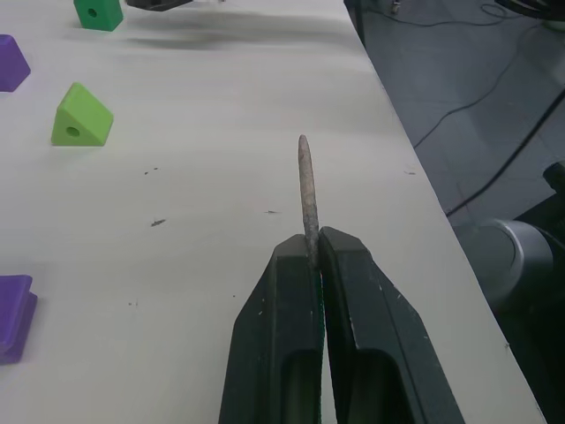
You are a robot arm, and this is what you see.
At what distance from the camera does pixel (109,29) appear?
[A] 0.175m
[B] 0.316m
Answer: B
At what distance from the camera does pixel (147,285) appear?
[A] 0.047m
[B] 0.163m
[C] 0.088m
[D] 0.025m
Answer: B
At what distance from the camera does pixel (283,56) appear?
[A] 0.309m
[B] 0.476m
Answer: A
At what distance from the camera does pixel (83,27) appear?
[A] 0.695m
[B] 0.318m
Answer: B
